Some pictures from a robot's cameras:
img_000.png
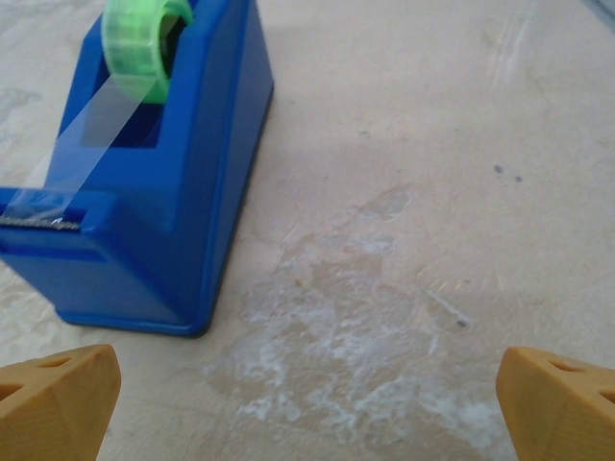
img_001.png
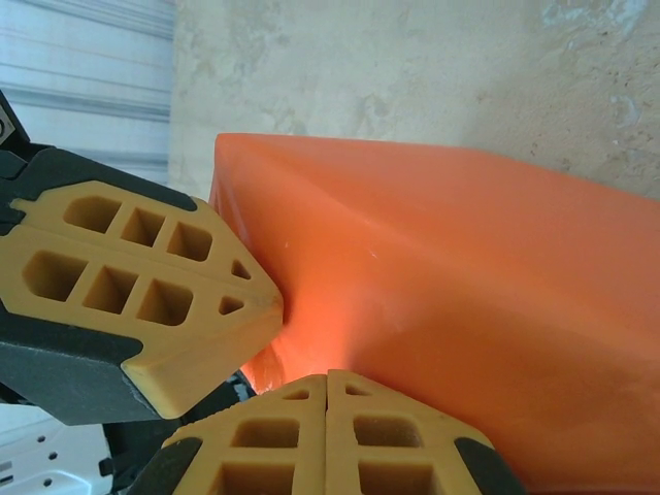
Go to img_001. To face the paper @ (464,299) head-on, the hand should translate 2.3 centimeters to the right and 3.3 centimeters up.
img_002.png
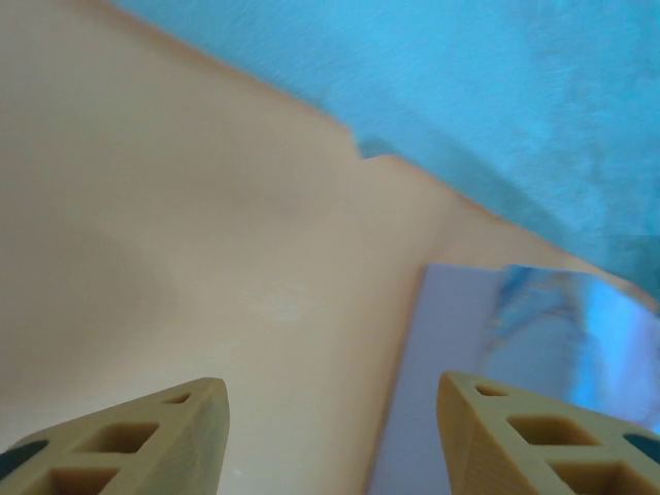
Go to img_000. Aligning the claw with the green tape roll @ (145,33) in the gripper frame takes 5.7 centimeters to the left and 7.4 centimeters up.
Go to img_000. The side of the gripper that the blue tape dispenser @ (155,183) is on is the left.
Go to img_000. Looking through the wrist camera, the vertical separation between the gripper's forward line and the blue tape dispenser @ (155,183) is 3.0 centimeters up.
